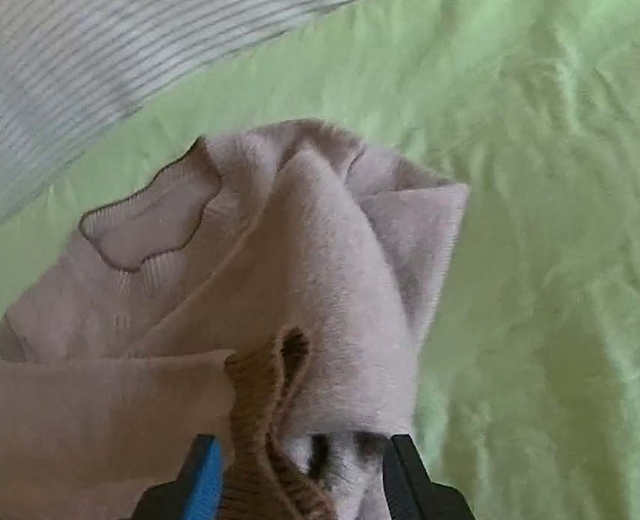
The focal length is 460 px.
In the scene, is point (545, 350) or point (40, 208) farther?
point (40, 208)

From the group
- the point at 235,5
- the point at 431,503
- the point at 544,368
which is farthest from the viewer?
the point at 235,5

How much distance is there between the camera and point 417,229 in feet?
0.712

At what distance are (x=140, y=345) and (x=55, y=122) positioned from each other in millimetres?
272

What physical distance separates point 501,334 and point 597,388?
0.050 m

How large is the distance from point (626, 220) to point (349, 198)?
13.2 centimetres

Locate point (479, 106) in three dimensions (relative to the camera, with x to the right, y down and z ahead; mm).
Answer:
(94, -94, 254)

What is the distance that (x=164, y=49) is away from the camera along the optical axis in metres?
0.345

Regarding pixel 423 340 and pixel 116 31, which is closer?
pixel 423 340

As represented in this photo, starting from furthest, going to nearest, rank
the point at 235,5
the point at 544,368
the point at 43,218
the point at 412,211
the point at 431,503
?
the point at 43,218 → the point at 235,5 → the point at 412,211 → the point at 544,368 → the point at 431,503

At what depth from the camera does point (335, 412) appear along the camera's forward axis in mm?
142

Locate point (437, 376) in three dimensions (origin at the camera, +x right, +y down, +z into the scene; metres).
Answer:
(0.051, 0.049, 0.191)

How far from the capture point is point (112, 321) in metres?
0.298

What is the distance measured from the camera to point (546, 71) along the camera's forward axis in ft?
0.792

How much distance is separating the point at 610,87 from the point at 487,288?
14.6 cm

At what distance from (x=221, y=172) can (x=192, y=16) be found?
0.143 metres

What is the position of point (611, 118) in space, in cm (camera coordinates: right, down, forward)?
(15.5, -8.2, 20.4)

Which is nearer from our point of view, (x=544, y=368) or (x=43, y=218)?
(x=544, y=368)

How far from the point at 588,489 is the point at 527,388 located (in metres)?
0.050

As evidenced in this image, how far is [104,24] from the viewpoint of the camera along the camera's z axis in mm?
317

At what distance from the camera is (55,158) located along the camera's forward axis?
0.420 meters

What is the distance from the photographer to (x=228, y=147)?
1.008ft

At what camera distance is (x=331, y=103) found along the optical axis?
0.989 ft
